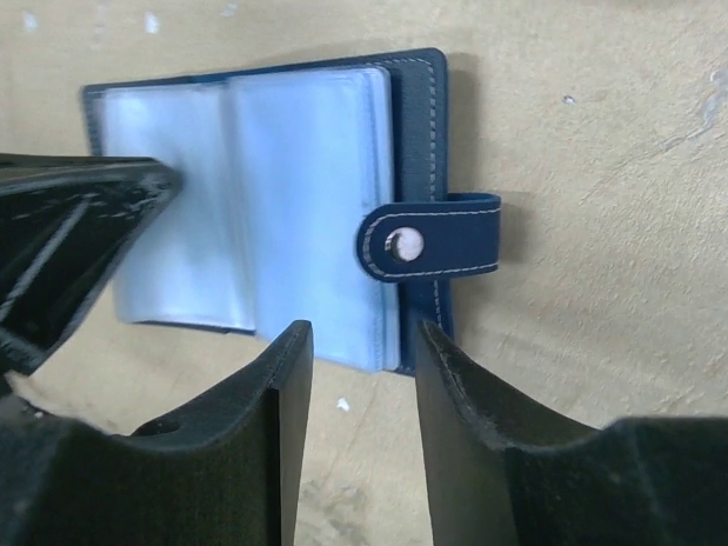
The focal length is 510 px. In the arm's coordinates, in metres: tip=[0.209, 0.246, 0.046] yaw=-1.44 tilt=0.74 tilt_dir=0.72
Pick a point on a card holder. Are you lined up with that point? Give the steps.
Card holder: at (315, 231)
Going straight down, the gripper lands at: (387, 310)
Offset right in the picture ≈ -0.027 m
Offset up in the picture ≈ 0.023 m
Picture right, in the arm's axes = (cos(yaw), sin(yaw)) = (cos(-1.44), sin(-1.44)) = (0.130, -0.991)
Picture up, in the arm's axes = (-sin(yaw), cos(yaw)) = (0.991, 0.130)
Move = offset right * picture right + offset up * picture up = -0.027 * (0.130, -0.991) + 0.023 * (0.991, 0.130) = (0.019, 0.030) m
Target = tip + move = (0.209, 0.246) + (0.019, 0.030) = (0.228, 0.276) m
Distance to move = sqrt(0.019^2 + 0.030^2) = 0.036 m
Lined up (within 0.02 m)? 0.036 >= 0.02, so no
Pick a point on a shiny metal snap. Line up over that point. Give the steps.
Shiny metal snap: at (405, 240)
Going straight down, the gripper lands at: (387, 310)
Offset right in the picture ≈ 0.012 m
Offset up in the picture ≈ 0.027 m
Picture right, in the arm's axes = (cos(yaw), sin(yaw)) = (cos(-1.44), sin(-1.44)) = (0.130, -0.991)
Picture up, in the arm's axes = (-sin(yaw), cos(yaw)) = (0.991, 0.130)
Move = offset right * picture right + offset up * picture up = 0.012 * (0.130, -0.991) + 0.027 * (0.991, 0.130) = (0.028, -0.008) m
Target = tip + move = (0.209, 0.246) + (0.028, -0.008) = (0.237, 0.238) m
Distance to move = sqrt(0.028^2 + (-0.008)^2) = 0.029 m
Lined up already (within 0.02 m)? 0.029 >= 0.02, so no
